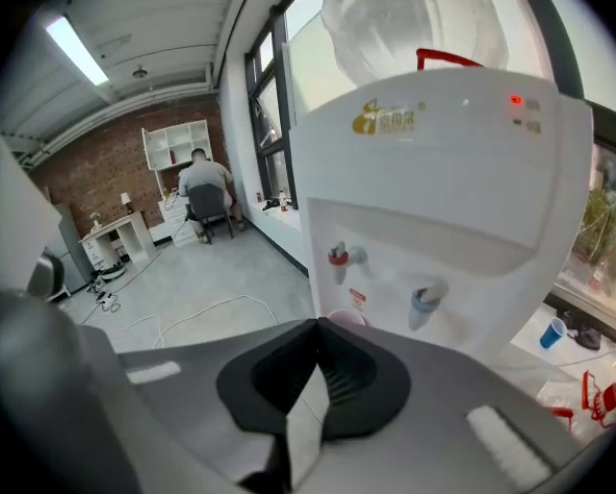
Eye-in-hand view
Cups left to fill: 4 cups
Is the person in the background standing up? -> No, the person is sitting in a chair.
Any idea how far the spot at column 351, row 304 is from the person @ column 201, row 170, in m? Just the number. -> 2.09
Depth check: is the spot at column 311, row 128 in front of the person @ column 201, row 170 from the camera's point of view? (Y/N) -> Y
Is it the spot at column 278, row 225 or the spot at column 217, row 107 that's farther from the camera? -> spot at column 217, row 107
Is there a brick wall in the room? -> Yes, there is a brick wall at the back of the room.
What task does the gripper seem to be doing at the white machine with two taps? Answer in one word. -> Dispensing
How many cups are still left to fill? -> There are 4 cups left to fill.
